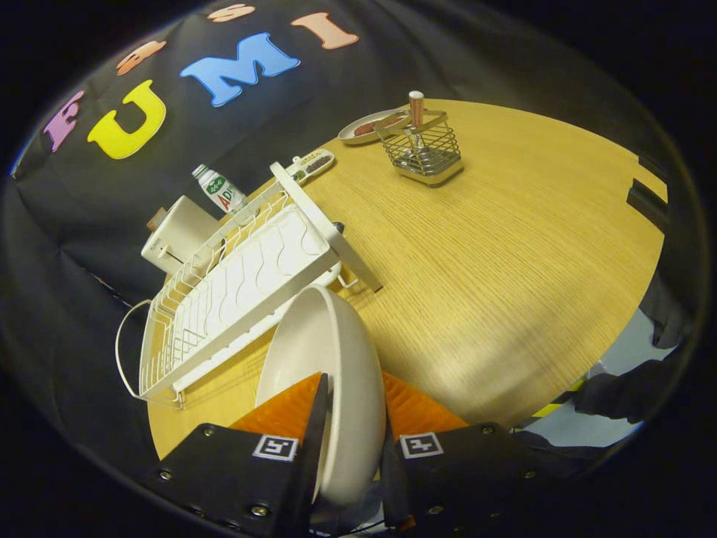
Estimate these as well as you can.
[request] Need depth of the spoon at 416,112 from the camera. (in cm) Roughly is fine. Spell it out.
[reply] Nineteen centimetres.
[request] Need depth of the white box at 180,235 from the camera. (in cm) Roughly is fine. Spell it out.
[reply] Thirty-seven centimetres.
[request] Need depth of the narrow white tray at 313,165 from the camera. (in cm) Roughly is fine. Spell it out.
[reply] Fifty-one centimetres.
